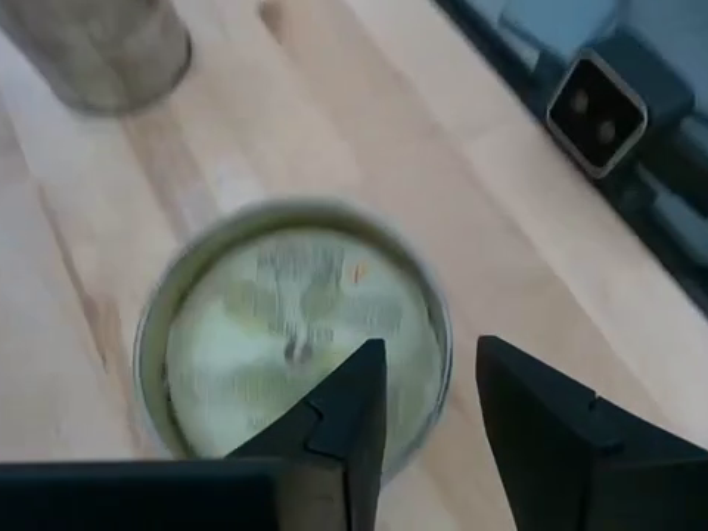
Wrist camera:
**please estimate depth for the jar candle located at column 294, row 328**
127 millimetres

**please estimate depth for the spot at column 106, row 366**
210 millimetres

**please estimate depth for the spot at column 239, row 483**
36 millimetres

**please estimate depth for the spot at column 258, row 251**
132 millimetres

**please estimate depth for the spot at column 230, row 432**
118 millimetres

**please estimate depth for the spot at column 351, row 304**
129 millimetres

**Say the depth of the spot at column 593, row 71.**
195 millimetres

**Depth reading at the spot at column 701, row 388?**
193 millimetres

